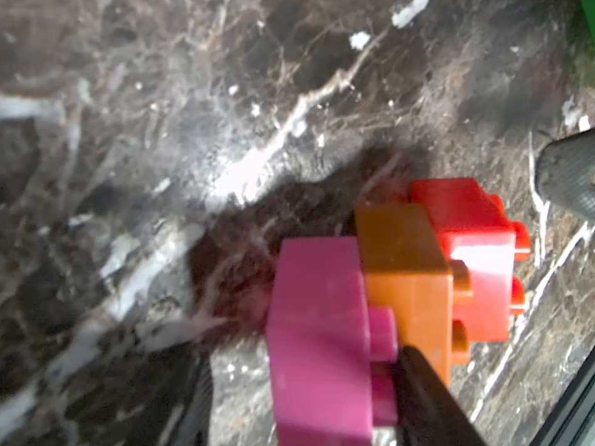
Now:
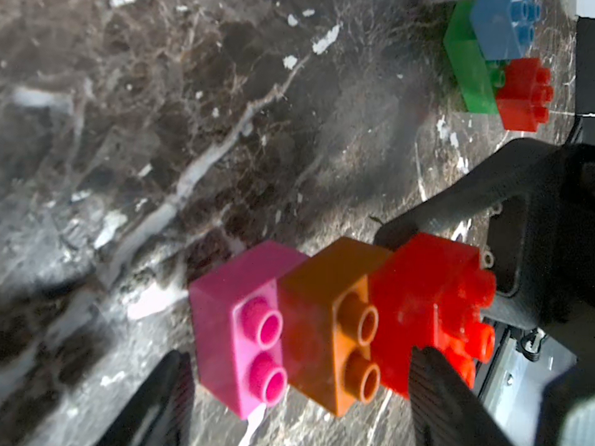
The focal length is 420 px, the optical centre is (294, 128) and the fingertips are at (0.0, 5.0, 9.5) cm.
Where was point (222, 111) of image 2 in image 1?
[264, 109]
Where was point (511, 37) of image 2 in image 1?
out of view
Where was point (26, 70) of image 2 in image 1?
[0, 73]
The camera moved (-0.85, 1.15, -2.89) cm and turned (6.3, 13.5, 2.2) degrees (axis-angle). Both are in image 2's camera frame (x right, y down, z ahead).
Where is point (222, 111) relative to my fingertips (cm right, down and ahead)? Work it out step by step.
In image 1: (264, 109)
Lens distortion: small
Without the rotation = (264, 109) rotated by (-6.3, -13.5, -2.2) degrees = (161, 159)
Parallax in x = 161 - 222 = -61 px
Pixels from centre = 161 - 294 = -133 px
Depth = (focal length × move right - pixels from centre × move ahead) / parallax = (420 × (-0.85) - (-133) × (-2.89)) / (-61) = (-357 - 384.37) / (-61) = -741.37 / (-61) = 12.2 cm
Right of the camera = (x - centre x) × depth / focal length = (222 - 294) × 12.2 / 420 = -2.1 cm
Down from the camera = (y - centre y) × depth / focal length = (111 - 128) × 12.2 / 420 = -0.5 cm
From the fingertips = (right, down, depth) - fingertips = (-2.1, -0.5, 12.2) - (0.0, 5.0, 9.5) = (-2.1, -5.5, 2.7) cm
Would the fingertips close on that exact spot? no
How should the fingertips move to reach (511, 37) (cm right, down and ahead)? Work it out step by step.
In image 1: out of view, so can't triangulate
Depth ≈ 21.6 cm
Right of the camera ≈ 11.2 cm
Down from the camera ≈ -4.4 cm
From the fingertips = (right, down, depth) - fingertips = (11.2, -4.4, 21.6) - (0.0, 5.0, 9.5) = (11.2, -9.4, 12.1) cm
Would the fingertips close on that exact spot? no
